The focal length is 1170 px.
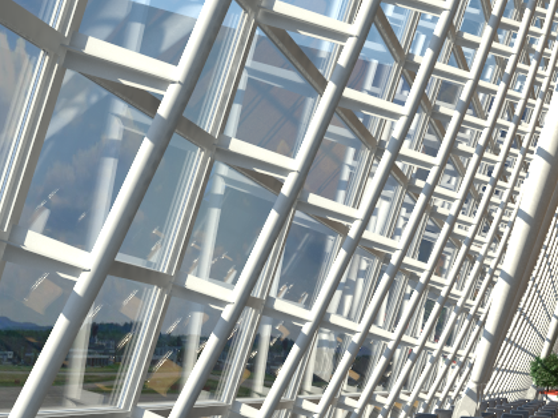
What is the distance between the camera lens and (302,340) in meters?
11.8

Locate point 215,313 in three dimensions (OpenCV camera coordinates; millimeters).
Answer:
(-580, 955, 10841)

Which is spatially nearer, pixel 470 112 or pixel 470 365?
pixel 470 112

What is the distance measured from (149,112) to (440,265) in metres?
15.9

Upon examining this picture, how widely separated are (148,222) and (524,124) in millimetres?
20236

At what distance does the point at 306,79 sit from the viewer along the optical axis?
11456 mm

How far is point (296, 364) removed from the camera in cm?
1177

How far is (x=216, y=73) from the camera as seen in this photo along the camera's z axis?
9.26m

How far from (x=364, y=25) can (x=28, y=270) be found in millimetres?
3396

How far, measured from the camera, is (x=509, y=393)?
55718 mm

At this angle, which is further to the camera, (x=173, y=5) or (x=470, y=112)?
(x=470, y=112)

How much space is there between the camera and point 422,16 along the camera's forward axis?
1535 cm

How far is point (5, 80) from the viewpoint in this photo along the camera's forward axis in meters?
6.52

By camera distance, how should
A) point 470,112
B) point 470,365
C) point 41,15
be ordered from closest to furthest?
point 41,15, point 470,112, point 470,365

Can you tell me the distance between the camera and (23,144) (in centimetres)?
683

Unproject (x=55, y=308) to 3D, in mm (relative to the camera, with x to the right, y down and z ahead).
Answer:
(-1423, 648, 7766)

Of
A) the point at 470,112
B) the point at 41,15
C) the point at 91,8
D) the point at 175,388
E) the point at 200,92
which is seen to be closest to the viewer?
the point at 41,15

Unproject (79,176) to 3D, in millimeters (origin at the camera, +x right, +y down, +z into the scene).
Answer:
(-1219, -183, 7592)

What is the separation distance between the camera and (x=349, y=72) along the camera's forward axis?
30.4ft

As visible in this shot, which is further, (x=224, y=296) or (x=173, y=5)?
(x=224, y=296)

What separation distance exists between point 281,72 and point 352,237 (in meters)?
1.95

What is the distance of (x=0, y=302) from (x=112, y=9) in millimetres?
1863

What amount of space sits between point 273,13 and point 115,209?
11.0 ft
